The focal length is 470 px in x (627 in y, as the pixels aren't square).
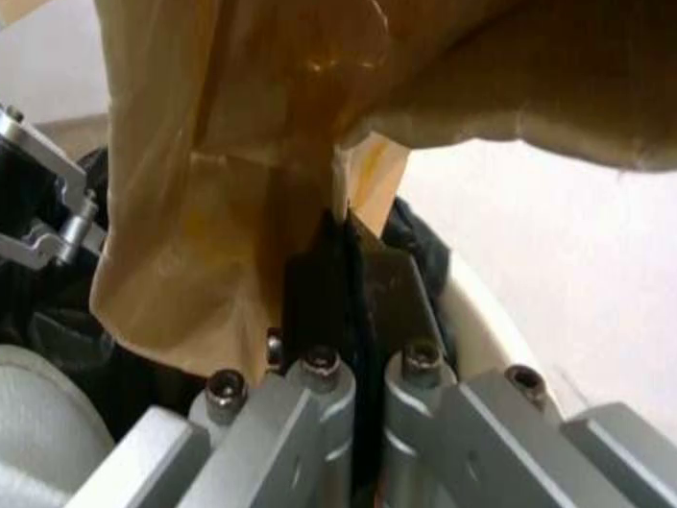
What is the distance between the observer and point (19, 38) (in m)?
0.676

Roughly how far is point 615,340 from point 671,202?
12.1 cm

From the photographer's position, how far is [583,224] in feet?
1.688

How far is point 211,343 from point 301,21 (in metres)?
0.082

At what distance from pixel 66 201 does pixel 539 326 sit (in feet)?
1.714

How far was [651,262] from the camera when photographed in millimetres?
480

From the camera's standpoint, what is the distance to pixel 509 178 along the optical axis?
0.562 meters

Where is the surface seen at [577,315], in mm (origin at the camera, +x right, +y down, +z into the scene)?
(261, 51, 539)

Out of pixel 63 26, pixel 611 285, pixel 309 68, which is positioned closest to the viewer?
pixel 309 68

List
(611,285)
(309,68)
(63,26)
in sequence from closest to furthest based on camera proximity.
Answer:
(309,68)
(611,285)
(63,26)

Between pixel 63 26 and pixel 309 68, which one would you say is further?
pixel 63 26

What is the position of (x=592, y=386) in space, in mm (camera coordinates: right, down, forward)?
(279, 110, 544)

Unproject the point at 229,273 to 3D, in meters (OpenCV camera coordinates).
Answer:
(-0.035, 0.005, 0.148)

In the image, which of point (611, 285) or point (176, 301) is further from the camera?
point (611, 285)

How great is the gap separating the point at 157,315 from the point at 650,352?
51.2cm

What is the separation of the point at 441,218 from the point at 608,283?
0.652 ft

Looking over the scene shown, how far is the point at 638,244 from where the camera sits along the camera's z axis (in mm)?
484

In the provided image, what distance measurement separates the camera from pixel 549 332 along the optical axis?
564 mm

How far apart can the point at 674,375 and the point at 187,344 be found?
50.7 centimetres

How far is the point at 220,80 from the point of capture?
127mm

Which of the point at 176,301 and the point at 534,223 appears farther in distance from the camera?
the point at 534,223

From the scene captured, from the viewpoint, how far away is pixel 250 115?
0.435 ft

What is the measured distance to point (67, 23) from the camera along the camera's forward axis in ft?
2.340
